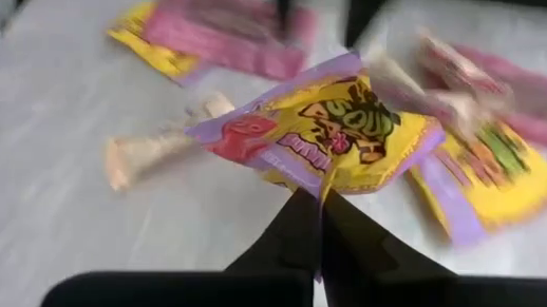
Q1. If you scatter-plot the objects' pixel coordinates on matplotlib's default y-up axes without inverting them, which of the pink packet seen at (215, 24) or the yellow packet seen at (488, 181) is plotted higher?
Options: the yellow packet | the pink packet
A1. the yellow packet

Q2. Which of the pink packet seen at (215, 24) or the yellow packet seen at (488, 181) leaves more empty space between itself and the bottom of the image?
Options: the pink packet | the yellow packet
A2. the pink packet

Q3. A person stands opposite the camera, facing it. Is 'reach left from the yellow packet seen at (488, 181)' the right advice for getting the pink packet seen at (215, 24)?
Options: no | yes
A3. no

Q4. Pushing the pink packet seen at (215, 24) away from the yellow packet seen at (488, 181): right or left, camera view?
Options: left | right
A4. left

